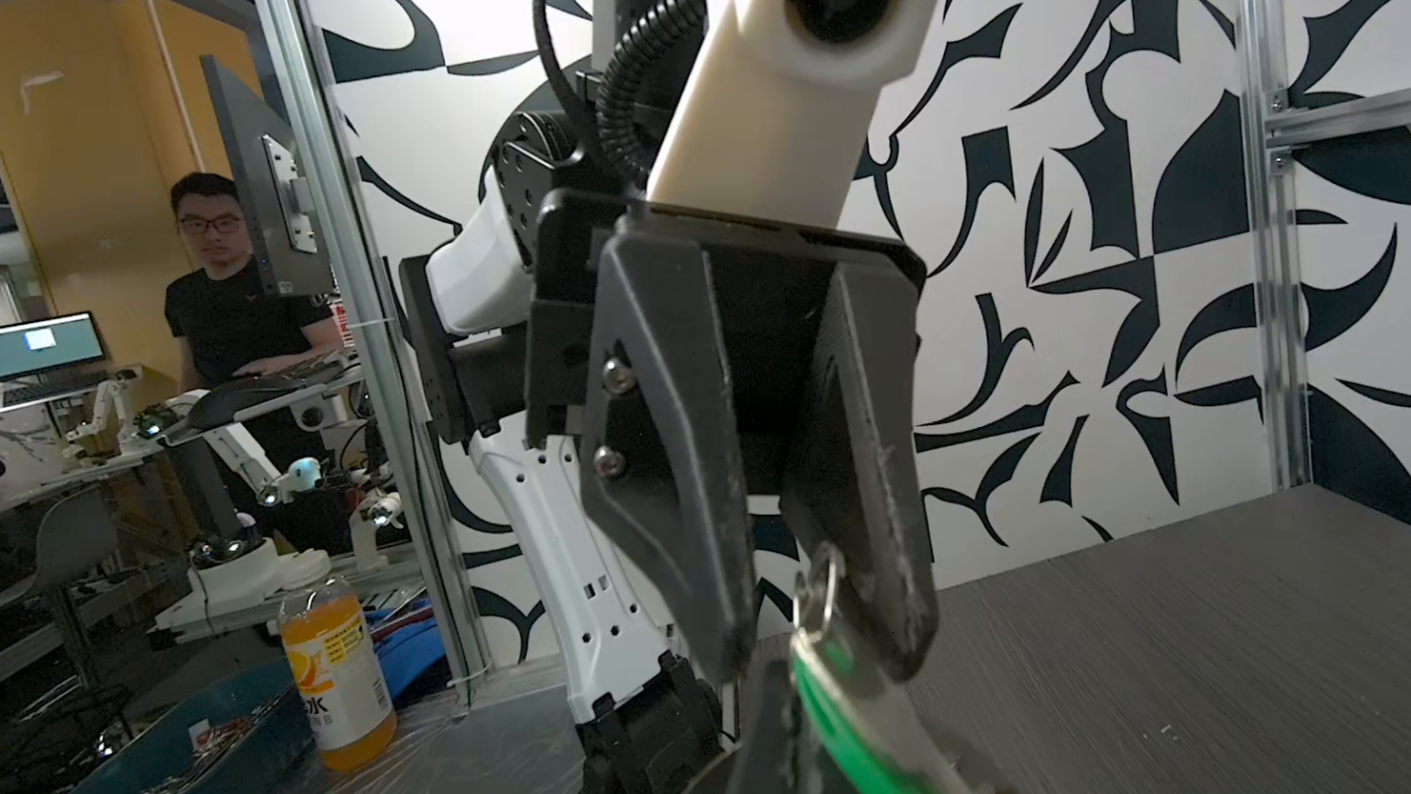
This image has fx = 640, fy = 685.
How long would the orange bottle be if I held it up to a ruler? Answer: 17 cm
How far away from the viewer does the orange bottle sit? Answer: 62 cm
